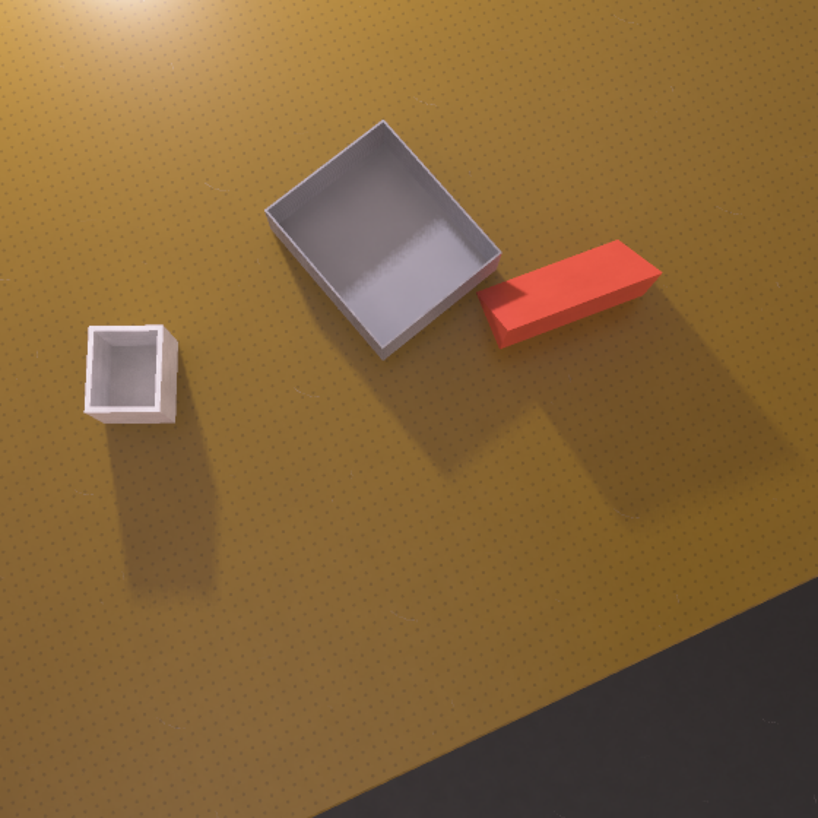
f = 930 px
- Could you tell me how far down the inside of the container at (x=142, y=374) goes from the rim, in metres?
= 0.049
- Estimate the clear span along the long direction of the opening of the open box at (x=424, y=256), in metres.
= 0.153
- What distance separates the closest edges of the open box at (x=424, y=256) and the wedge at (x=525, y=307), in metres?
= 0.004
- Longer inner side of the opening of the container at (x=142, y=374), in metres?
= 0.063
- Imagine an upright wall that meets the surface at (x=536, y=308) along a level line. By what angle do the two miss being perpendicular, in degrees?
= 48
